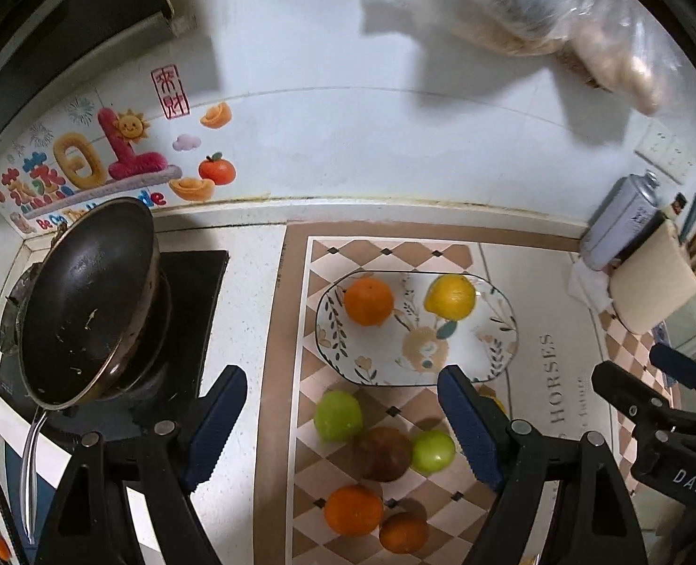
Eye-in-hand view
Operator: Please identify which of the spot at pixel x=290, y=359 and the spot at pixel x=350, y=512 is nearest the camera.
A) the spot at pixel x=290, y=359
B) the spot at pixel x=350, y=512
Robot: B
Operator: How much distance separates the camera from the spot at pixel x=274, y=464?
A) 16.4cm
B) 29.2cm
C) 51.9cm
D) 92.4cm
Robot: B
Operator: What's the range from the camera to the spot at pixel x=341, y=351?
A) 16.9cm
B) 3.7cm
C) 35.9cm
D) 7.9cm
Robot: C
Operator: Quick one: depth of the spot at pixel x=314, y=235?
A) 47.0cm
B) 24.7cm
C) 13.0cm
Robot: A
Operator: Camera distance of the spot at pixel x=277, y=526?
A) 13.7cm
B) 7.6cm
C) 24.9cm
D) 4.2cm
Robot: C
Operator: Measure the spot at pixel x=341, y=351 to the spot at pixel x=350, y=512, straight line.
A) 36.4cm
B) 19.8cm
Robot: B
